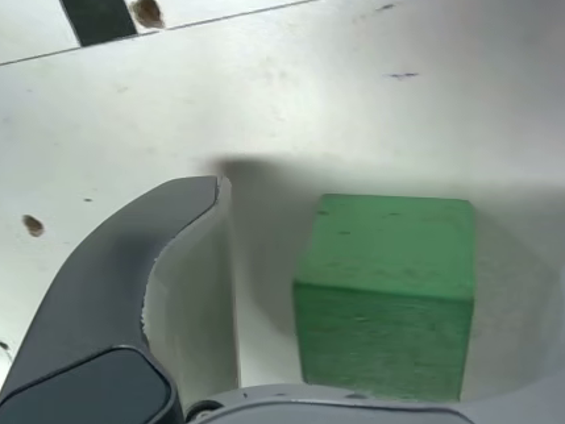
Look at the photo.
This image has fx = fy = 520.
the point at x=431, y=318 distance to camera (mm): 116
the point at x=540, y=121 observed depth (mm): 127
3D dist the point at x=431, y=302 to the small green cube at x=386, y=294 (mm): 9
